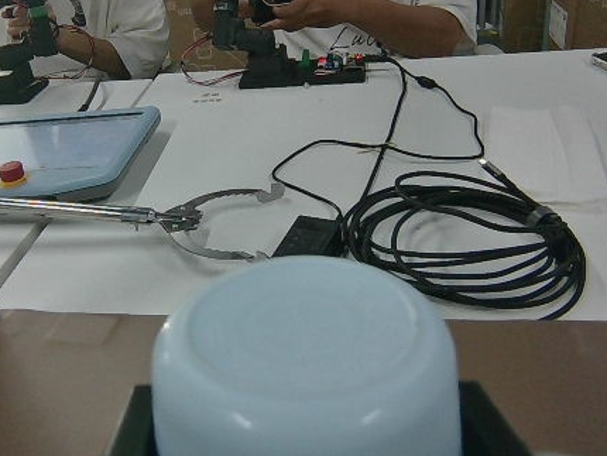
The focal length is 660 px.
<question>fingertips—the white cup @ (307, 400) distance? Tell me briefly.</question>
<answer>From the end effector fingertips to the white cup @ (307, 400) it is 5.9 cm.</answer>
